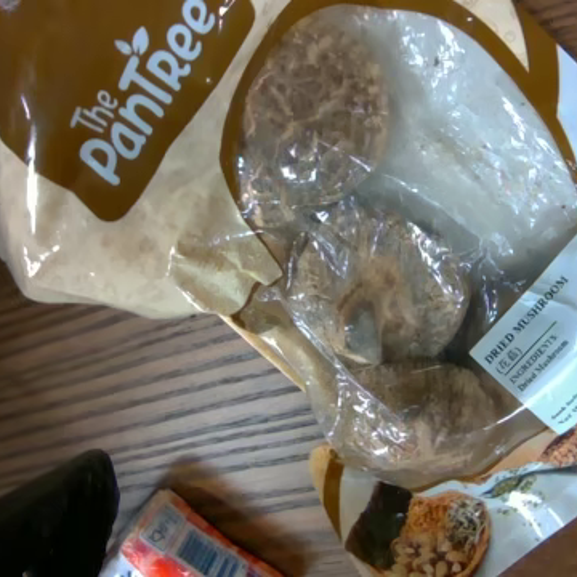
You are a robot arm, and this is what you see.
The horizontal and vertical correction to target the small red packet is 7cm to the left and 10cm down.
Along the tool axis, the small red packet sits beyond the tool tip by 7cm.
